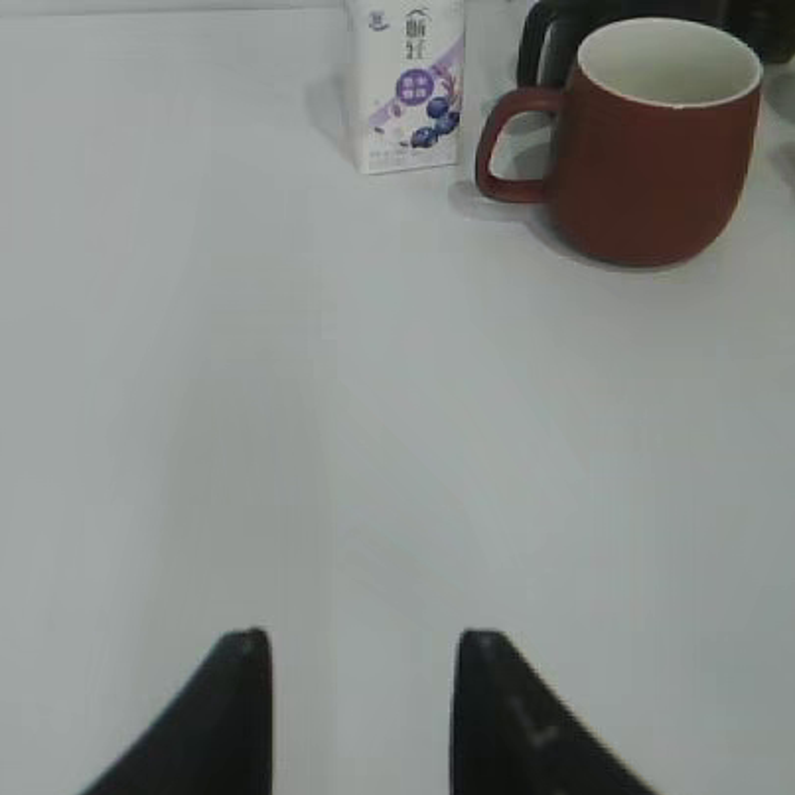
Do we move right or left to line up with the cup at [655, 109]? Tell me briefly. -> Hmm, right.
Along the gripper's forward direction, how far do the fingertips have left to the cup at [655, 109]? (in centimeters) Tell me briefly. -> 31.2 cm or so.
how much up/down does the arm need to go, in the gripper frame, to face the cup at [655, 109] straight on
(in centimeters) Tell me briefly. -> Offset is 5.9 cm up.
